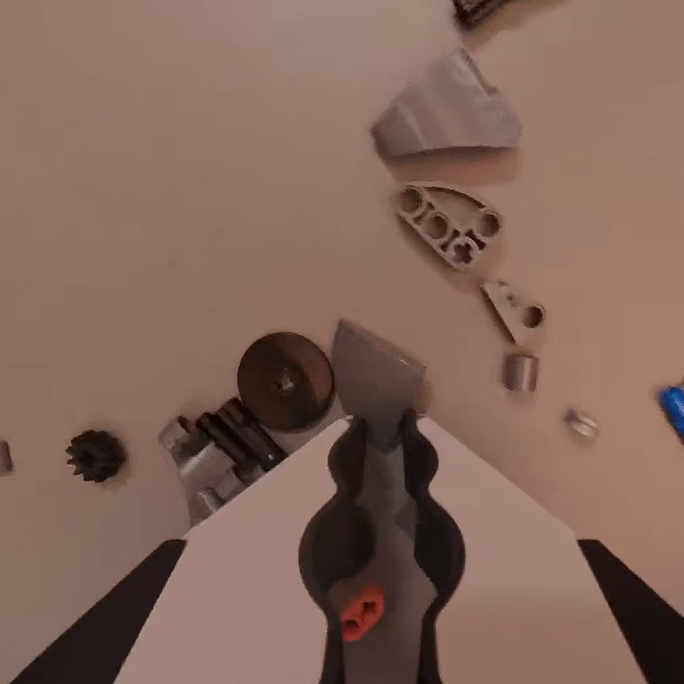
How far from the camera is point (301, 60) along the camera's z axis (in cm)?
15.6

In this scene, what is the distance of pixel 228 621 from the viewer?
7.5 cm

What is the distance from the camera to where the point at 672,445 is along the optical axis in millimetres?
146

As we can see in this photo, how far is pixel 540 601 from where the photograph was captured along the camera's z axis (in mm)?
76

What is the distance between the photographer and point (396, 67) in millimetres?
153

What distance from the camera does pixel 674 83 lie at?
5.70 inches
